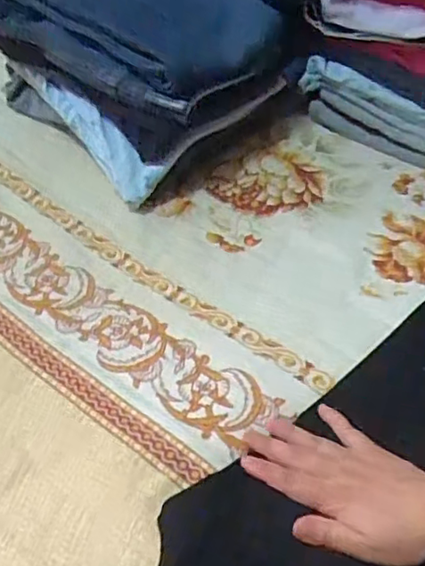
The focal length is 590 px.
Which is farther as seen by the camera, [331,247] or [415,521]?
[331,247]

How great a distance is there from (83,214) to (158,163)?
0.346 ft

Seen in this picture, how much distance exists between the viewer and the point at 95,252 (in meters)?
0.646

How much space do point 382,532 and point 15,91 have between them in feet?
2.284

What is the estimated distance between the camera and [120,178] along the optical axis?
698 millimetres

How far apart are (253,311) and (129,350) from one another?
13.0 centimetres

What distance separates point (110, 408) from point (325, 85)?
561mm

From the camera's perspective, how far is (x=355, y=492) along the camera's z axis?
17.81 inches

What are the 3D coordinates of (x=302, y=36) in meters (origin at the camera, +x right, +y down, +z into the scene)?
(0.120, -0.329, 0.777)

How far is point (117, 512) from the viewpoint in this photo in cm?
44.9

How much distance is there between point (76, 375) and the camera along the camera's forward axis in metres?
0.526

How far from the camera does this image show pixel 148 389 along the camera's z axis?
517 millimetres

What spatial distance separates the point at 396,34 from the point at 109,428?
59.0 cm

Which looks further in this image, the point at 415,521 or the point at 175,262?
the point at 175,262

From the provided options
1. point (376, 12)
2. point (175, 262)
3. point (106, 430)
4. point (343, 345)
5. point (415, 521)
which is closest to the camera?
point (415, 521)

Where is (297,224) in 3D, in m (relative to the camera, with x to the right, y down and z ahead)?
(0.100, -0.069, 0.700)

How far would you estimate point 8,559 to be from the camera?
1.398ft

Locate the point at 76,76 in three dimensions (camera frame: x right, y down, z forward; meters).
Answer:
(-0.164, -0.249, 0.699)

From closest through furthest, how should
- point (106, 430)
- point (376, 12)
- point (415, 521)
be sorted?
point (415, 521)
point (106, 430)
point (376, 12)

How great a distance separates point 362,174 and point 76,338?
0.439 meters

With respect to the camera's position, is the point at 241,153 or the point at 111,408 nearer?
the point at 111,408

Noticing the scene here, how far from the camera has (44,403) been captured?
0.509 meters

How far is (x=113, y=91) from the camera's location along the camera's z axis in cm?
68.1
